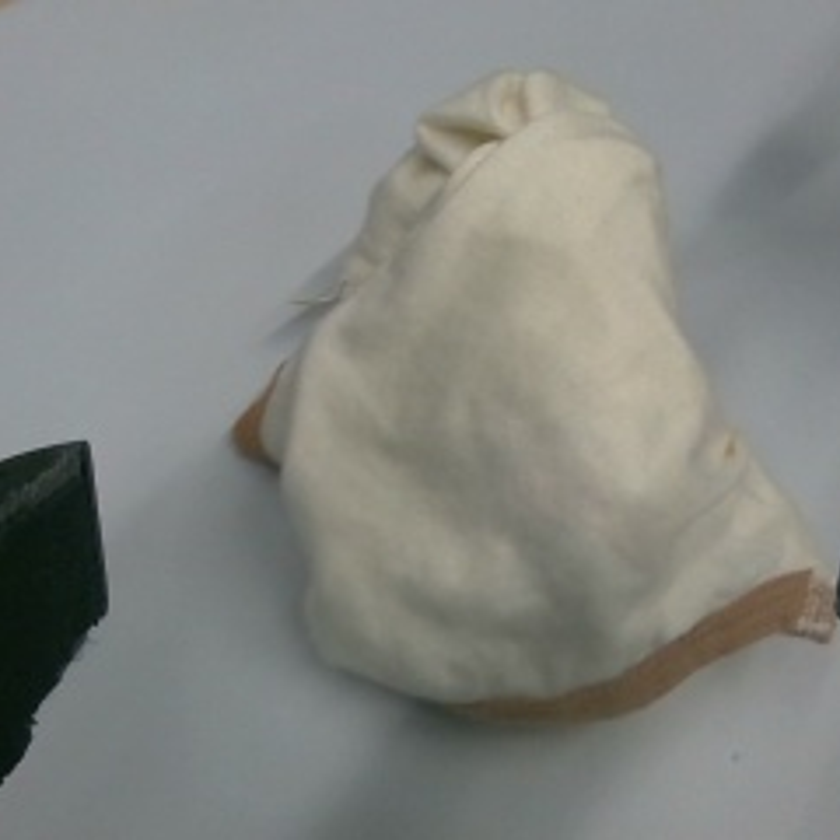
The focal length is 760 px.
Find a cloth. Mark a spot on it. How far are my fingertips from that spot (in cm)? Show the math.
Where the fingertips would meet: at (467, 470), depth ≈ 11.4 cm
Cloth: at (519, 435), depth ≈ 14.6 cm
Forward = object depth - fingertip depth = 14.6 - 11.4 = 3.2 cm
Right of the fingertips ≈ 1.3 cm
Down from the fingertips ≈ -0.5 cm
Straight-line distance = √(forward² + right² + down²) = √(3.2² + 1.3² + (-0.5)²) = 3.5 cm
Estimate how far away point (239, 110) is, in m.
0.29
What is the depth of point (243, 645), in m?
0.18
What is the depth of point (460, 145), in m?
0.17
